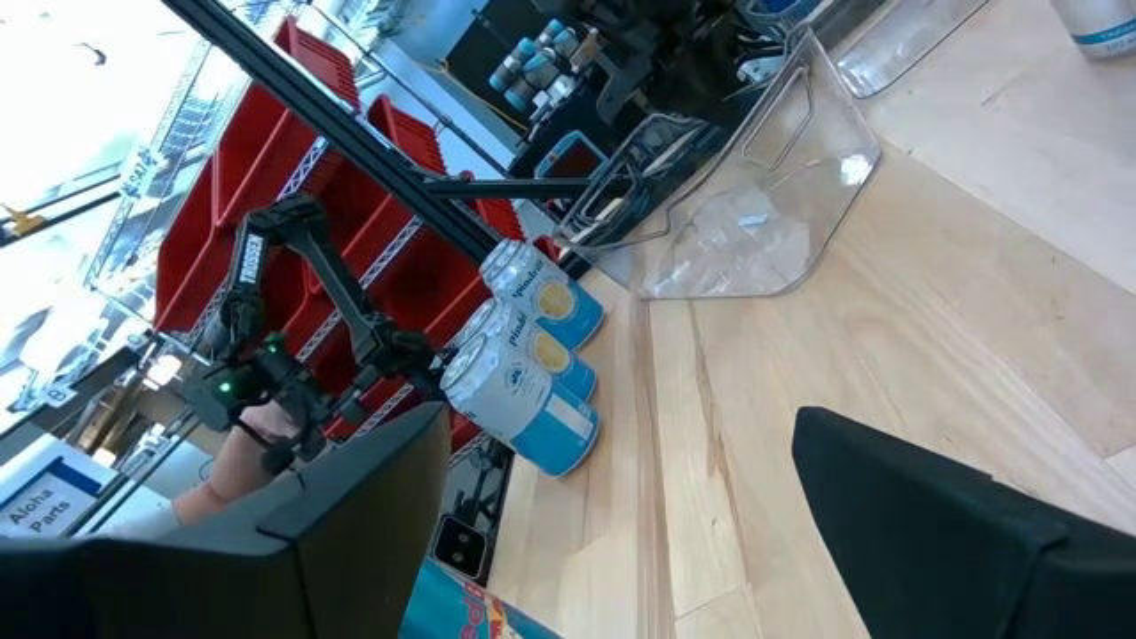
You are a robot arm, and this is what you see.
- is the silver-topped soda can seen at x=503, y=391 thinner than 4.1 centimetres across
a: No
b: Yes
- a
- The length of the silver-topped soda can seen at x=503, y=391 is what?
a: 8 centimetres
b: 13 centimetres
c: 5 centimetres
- b
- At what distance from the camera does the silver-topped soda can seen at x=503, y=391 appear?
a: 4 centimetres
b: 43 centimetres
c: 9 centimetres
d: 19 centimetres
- b
